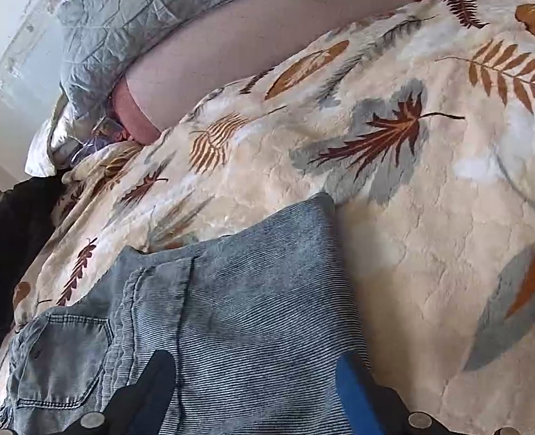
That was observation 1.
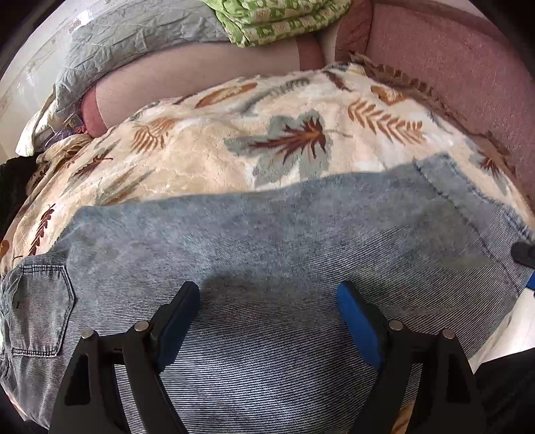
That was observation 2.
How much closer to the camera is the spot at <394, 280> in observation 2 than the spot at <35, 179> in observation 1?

68.1 cm

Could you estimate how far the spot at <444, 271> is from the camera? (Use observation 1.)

approximately 14.8 cm

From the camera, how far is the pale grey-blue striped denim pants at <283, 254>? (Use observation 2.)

approximately 12.5 cm

